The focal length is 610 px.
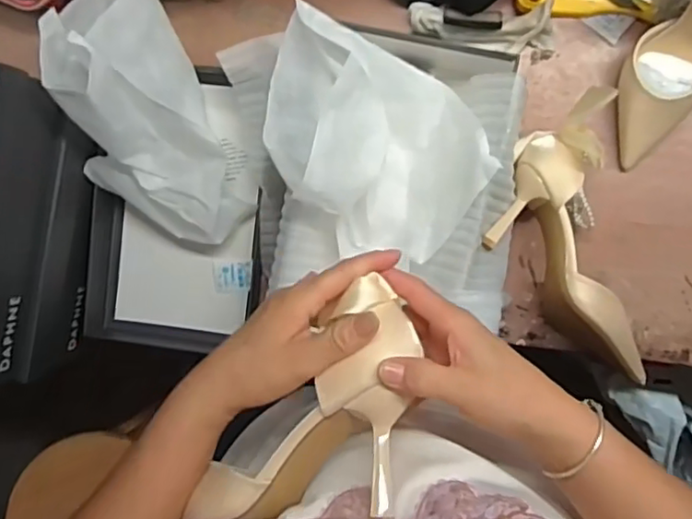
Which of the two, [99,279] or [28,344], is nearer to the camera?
[28,344]

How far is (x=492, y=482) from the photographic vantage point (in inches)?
15.52

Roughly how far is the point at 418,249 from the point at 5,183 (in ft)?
1.233

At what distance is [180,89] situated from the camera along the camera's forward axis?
2.010 ft

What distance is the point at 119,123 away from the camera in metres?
0.589

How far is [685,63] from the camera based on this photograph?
1.888 ft

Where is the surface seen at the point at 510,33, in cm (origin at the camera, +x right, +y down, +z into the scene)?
(16.5, -22.6, 59.9)

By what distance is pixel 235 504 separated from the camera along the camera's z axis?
0.403 m

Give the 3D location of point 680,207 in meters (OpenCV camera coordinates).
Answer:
(0.340, -0.053, 0.609)

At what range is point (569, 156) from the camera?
576 millimetres

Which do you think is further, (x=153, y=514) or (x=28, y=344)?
(x=28, y=344)

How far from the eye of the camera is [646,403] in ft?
2.460

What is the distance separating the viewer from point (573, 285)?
564 millimetres

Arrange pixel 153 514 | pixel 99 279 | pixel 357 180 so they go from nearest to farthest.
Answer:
pixel 153 514 → pixel 357 180 → pixel 99 279

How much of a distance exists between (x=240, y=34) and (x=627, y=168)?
435 millimetres

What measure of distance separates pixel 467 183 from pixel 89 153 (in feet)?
1.277

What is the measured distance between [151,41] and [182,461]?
1.312 feet

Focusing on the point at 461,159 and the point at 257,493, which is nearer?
the point at 257,493

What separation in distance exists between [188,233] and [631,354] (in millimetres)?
464

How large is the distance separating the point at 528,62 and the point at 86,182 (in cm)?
47.8

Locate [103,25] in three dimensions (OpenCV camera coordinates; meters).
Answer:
(-0.228, -0.221, 0.576)

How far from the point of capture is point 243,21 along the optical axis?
669 millimetres

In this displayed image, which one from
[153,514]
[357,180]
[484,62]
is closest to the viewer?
[153,514]
